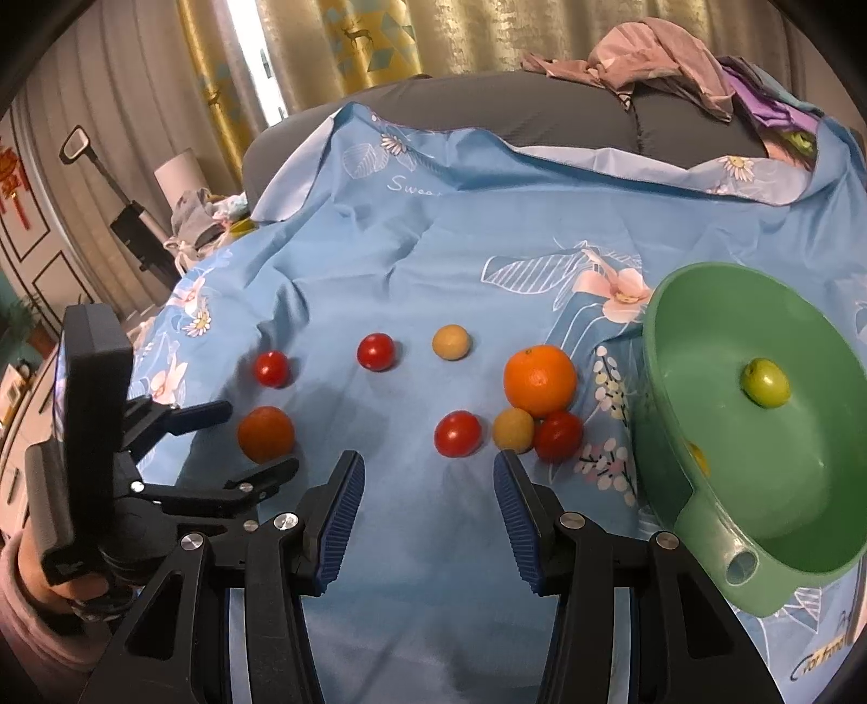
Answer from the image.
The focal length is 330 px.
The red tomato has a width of 28 millimetres.
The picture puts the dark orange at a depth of 198 millimetres.
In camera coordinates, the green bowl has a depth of 173 millimetres.
